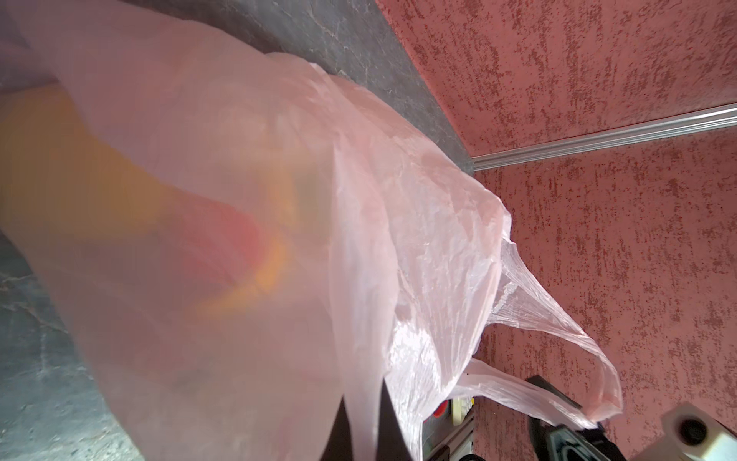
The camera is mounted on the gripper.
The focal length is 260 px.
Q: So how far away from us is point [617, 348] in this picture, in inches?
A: 24.0
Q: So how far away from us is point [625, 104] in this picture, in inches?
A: 23.6
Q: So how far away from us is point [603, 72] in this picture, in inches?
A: 20.7
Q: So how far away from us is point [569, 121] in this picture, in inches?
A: 26.6
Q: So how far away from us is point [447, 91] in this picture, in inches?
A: 24.5
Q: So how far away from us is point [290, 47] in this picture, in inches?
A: 11.3
